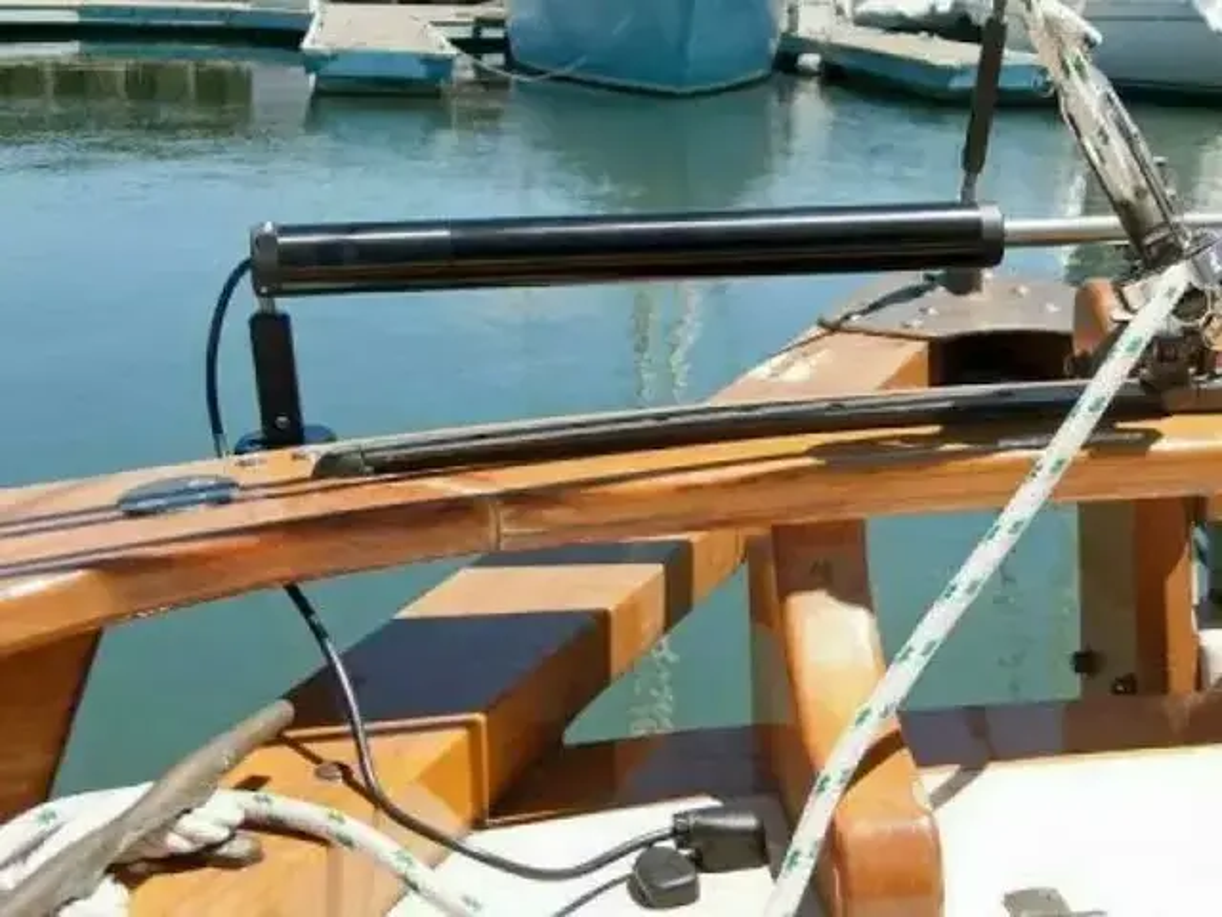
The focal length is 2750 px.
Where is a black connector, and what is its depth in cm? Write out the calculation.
Location: (722, 839)
Edges: (673, 830), (766, 845)
Size in pixels = √((766 - 673)² + (845 - 830)²) = 94 px
Actual size ≈ 5.5 cm
Distance = focal length × actual size / size in pixels = 2750 × 5.5 / 94 = 160.9 cm
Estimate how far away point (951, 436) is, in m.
1.630
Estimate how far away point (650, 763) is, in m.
1.720
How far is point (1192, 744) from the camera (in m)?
1.721
